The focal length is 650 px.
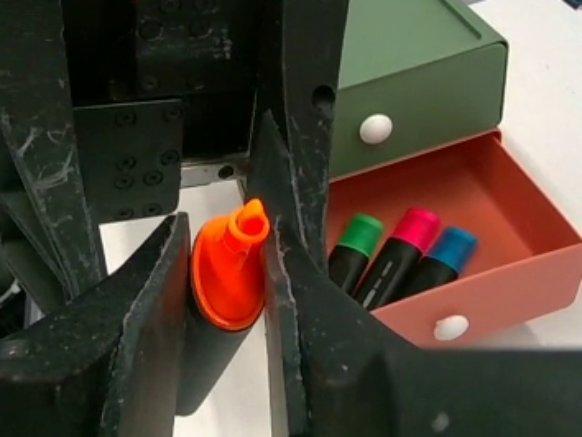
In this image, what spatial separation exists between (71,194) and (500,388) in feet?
0.467

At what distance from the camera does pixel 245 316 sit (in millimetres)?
136

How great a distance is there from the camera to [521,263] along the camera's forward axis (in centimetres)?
38.2

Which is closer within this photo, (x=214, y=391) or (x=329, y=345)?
(x=329, y=345)

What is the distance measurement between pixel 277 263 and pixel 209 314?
29 millimetres

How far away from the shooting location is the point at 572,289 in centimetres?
41.9

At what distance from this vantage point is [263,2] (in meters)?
0.184

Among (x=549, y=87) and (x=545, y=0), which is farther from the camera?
(x=545, y=0)

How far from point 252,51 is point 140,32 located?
35 mm

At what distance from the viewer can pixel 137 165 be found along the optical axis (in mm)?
205

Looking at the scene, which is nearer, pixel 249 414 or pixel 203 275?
pixel 203 275

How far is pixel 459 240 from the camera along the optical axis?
0.463 metres

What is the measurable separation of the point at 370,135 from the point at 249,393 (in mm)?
227

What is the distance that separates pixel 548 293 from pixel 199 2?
0.319 m

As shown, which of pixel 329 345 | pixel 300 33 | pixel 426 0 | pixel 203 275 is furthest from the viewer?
pixel 426 0

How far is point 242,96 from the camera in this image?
0.208 m

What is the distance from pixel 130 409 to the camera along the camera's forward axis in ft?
0.229

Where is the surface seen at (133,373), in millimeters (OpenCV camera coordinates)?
(-17, 17, 72)

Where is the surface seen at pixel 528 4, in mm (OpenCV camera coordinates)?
(306, -277, 823)

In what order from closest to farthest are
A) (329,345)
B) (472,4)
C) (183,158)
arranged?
(329,345) → (183,158) → (472,4)

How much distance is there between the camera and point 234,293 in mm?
134

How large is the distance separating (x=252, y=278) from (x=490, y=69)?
325 millimetres

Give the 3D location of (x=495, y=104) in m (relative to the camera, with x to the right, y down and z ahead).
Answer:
(0.137, -0.077, 0.433)
